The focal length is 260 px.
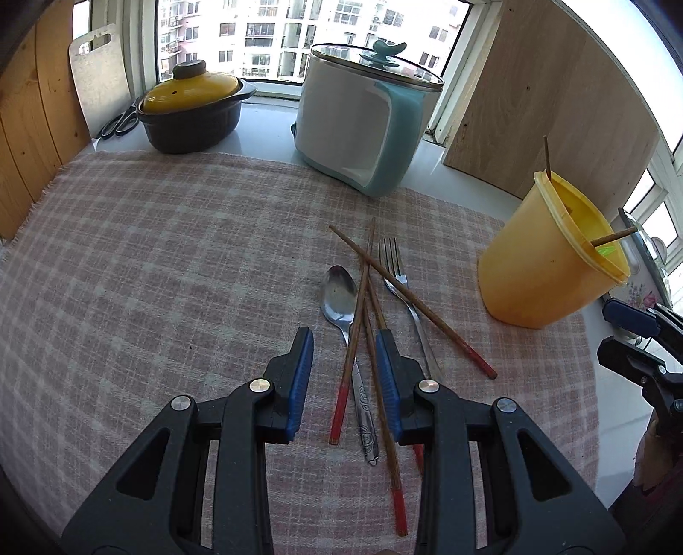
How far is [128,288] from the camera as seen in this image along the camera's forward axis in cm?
18.3

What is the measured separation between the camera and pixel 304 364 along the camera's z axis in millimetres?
92

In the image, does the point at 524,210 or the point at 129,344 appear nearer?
the point at 129,344

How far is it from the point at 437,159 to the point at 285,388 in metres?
0.459

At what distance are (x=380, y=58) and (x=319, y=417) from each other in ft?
1.211

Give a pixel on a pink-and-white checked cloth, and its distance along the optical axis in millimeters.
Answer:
(150, 265), 201 millimeters

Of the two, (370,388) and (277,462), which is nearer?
(277,462)

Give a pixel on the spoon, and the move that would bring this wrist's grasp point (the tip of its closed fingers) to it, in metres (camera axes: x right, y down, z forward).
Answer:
(342, 299), offset (0.000, -0.009, 0.092)

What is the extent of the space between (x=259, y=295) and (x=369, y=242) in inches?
4.85

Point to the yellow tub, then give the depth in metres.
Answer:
(547,273), 0.176 metres

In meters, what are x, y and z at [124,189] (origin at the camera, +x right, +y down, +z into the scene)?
(-0.281, -0.102, 0.240)

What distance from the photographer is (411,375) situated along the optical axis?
3.30 inches

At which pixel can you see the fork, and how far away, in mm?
(417, 321), 225 mm

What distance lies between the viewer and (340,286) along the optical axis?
0.740ft

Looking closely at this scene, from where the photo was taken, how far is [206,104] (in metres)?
0.244

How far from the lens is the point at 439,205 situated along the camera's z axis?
0.335m

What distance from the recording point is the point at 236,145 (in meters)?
0.326

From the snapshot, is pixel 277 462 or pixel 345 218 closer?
pixel 277 462

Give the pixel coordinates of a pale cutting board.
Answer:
(100, 77)

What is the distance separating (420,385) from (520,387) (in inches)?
8.98

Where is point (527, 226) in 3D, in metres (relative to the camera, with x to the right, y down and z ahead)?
(0.168, -0.040, 0.195)

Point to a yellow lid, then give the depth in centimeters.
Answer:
(192, 92), 23.5 centimeters

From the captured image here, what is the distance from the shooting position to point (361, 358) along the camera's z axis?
20.3cm
